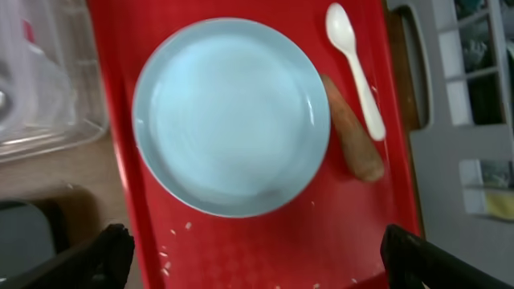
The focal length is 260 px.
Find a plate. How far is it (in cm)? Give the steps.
Pixel: (231, 116)
Endpoints: (231, 18), (231, 217)
Span in the image = 217 - 18 = 199 px
Real span ~ 19.0 cm
Distance = focal length * real span / span in the image = 260 * 19.0 / 199 = 24.8 cm
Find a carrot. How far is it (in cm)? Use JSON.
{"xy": [352, 132], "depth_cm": 27.2}
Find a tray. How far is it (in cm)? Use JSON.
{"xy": [322, 249], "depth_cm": 28.7}
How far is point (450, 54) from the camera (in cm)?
26.7
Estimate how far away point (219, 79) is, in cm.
25.6
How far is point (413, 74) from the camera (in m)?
0.323
